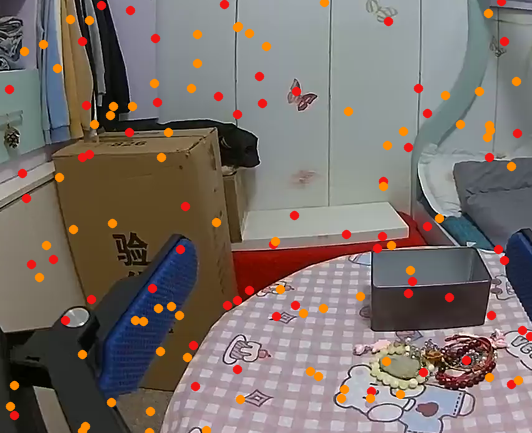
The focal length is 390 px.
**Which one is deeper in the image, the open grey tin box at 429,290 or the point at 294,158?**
The point at 294,158.

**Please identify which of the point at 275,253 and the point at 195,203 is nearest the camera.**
The point at 195,203.

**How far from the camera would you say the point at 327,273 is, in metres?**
0.59 metres.

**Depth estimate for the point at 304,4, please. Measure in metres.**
1.40 metres.

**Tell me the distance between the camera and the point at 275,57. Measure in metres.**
1.49 metres.

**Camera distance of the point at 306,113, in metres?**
1.57 metres.

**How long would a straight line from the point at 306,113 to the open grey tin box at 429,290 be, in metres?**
1.27 metres.

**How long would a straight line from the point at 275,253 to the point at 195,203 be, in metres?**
0.51 metres.

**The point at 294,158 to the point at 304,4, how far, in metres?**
0.65 metres.

